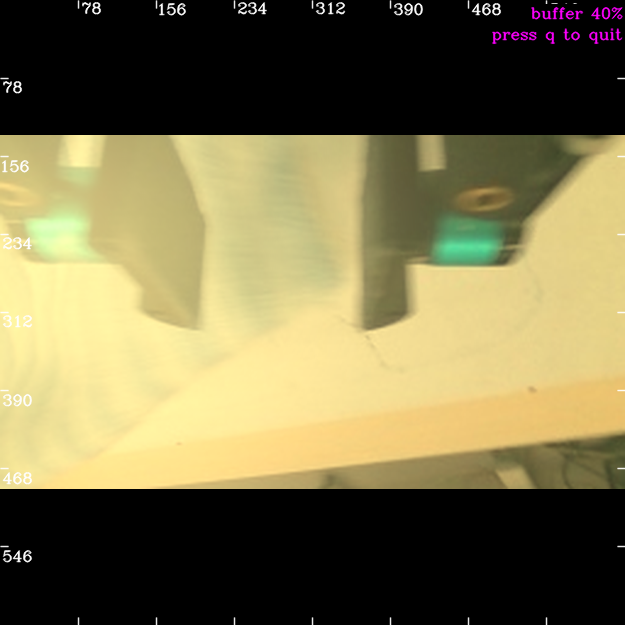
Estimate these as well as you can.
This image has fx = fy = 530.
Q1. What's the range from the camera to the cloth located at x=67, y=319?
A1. 19.9 centimeters

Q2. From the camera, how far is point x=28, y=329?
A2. 21.1 centimeters

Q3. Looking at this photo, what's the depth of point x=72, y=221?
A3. 7.7 centimeters

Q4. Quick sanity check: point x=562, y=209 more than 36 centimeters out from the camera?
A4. No

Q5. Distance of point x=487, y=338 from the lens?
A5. 21.5 centimeters

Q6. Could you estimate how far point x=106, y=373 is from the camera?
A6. 18.4 centimeters

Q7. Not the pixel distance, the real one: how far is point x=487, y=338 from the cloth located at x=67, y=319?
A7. 16.3 centimeters

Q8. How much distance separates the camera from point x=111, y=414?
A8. 18.5 centimeters

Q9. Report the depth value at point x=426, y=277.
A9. 19.6 centimeters

